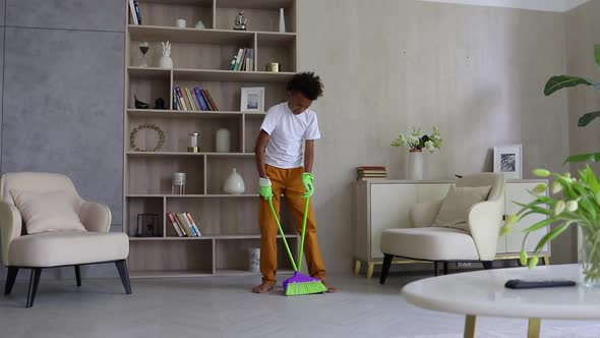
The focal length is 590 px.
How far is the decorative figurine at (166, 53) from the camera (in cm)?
479.5
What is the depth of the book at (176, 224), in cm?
469.1
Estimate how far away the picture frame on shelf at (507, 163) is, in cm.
531.6
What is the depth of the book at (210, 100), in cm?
489.1
